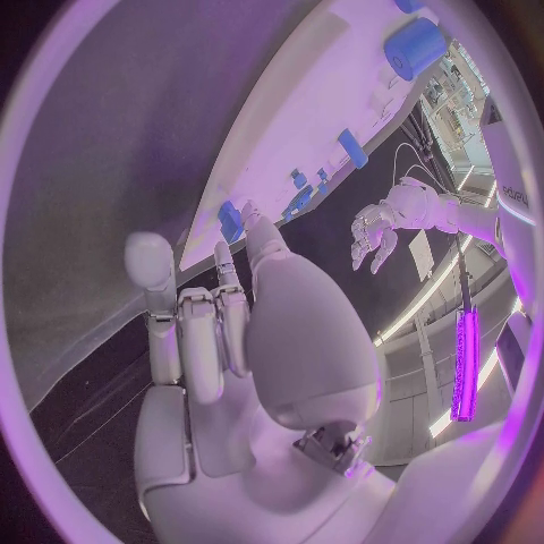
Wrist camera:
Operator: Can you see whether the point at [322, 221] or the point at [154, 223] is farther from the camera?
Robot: the point at [322, 221]
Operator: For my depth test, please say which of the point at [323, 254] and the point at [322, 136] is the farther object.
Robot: the point at [323, 254]
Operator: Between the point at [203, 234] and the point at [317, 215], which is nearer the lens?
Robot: the point at [203, 234]
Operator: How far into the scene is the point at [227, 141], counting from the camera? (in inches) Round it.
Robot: approx. 3 inches
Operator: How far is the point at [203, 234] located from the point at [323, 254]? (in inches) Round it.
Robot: approx. 41 inches
